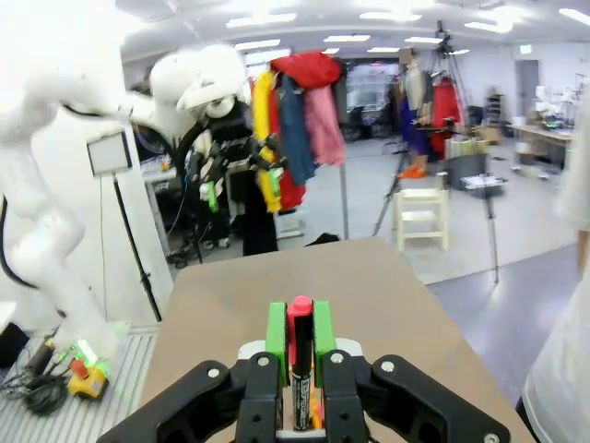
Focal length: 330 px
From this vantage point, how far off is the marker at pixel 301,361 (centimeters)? 13.5 cm
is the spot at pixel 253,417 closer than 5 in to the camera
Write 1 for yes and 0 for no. 1
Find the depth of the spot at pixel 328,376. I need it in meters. 0.097 m
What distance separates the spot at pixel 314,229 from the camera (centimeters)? 323.3 cm
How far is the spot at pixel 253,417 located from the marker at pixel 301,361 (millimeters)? 56 mm
